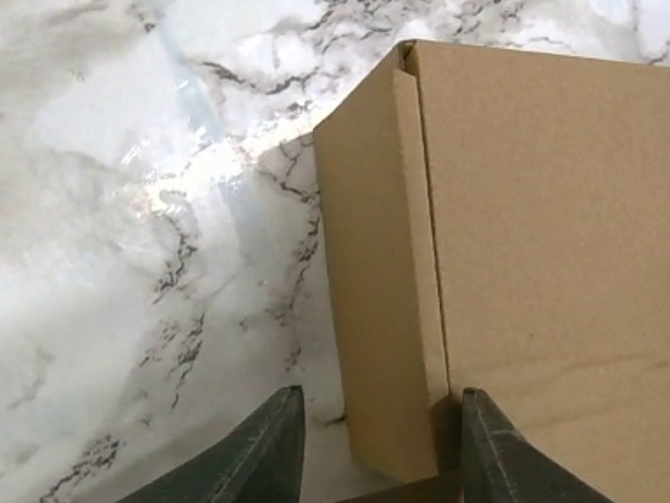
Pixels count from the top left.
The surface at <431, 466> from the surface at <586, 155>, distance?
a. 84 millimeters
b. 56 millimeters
a.
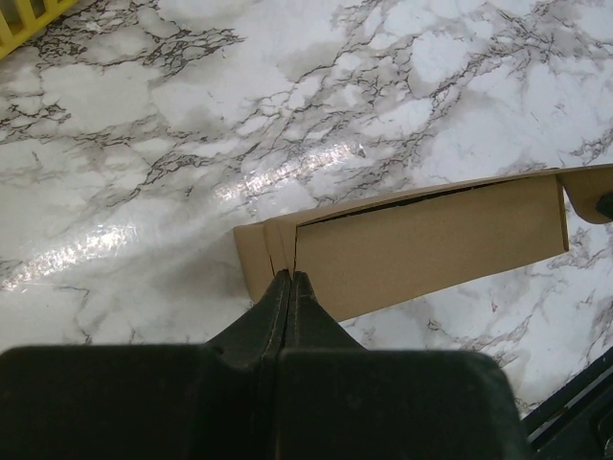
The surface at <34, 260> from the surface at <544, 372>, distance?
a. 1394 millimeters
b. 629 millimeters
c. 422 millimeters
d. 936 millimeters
c.
